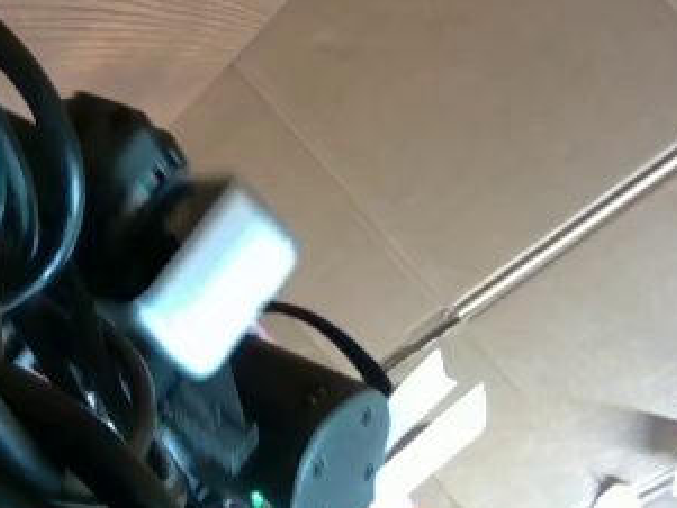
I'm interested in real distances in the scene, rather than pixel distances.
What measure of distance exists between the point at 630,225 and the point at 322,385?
72.6 centimetres

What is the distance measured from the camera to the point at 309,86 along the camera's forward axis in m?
0.924

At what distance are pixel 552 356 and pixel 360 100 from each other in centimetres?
38.9

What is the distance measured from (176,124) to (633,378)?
64.6 centimetres

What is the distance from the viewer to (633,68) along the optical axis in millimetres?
846

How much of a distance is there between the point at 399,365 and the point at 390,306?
0.081 metres

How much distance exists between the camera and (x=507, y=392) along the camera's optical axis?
3.165 ft

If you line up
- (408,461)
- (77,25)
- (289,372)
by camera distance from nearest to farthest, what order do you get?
(289,372) → (77,25) → (408,461)

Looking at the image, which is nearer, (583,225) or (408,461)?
(583,225)

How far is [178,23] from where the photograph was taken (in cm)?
70.0

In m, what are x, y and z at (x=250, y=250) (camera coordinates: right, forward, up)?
(-0.021, 0.171, 0.001)

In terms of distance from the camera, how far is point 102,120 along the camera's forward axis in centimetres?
21.3

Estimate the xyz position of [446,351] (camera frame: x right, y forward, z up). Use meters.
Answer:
(0.133, 0.970, -0.126)

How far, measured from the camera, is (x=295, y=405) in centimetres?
23.5

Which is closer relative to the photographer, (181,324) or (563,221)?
(181,324)

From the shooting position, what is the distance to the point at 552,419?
0.961 m

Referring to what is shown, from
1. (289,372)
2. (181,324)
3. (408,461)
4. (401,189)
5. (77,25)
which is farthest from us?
(408,461)

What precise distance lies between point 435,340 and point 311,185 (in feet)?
0.833

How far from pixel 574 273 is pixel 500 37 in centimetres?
28.4

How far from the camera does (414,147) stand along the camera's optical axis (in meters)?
0.915

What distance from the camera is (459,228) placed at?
927mm

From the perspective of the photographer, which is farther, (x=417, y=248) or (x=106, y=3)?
(x=417, y=248)

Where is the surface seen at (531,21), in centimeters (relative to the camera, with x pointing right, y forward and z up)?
(20.4, 85.5, 25.1)
